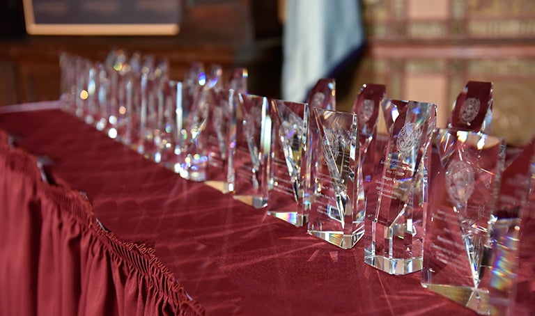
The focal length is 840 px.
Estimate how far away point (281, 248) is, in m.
1.053
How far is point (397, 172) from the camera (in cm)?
97.6
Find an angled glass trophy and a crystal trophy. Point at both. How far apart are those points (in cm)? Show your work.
Angled glass trophy: at (462, 215), depth: about 91.3 cm
Crystal trophy: at (400, 191), depth: about 97.6 cm
Offset across the image: about 6.1 cm
Depth offset = 97.6 - 91.3 = 6.3 cm
Total distance = sqrt(offset across the image^2 + depth offset^2) = sqrt(6.1^2 + 6.3^2) = 8.8 cm
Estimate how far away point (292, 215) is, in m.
1.148
